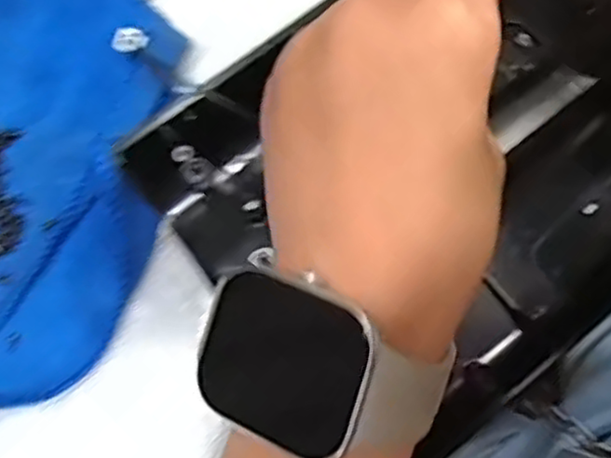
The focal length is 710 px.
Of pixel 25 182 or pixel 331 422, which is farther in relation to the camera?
pixel 25 182

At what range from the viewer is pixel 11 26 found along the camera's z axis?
0.860 feet

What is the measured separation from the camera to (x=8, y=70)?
0.863 ft

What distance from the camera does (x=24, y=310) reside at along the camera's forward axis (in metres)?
0.26

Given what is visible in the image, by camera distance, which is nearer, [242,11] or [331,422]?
[331,422]

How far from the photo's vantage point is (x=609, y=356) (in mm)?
481

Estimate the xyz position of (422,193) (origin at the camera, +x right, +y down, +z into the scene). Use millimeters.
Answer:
(28, -9, 170)

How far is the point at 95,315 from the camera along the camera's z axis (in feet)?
0.84

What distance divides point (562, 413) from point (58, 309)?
0.34 meters

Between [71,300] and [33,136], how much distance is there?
6.2 centimetres

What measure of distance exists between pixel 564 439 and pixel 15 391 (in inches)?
12.48

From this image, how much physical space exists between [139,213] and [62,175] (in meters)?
0.03

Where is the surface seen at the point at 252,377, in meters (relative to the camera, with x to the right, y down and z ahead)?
(-0.013, 0.037, 0.181)

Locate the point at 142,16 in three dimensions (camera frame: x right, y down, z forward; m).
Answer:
(-0.063, -0.082, 0.270)

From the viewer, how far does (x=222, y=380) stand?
0.602 feet

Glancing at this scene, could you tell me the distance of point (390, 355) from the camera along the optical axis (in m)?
0.17

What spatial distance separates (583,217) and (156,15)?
0.18 metres

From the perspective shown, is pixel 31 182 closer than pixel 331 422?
No

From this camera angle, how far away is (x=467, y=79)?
0.557 feet

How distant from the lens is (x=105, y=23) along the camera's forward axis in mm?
265
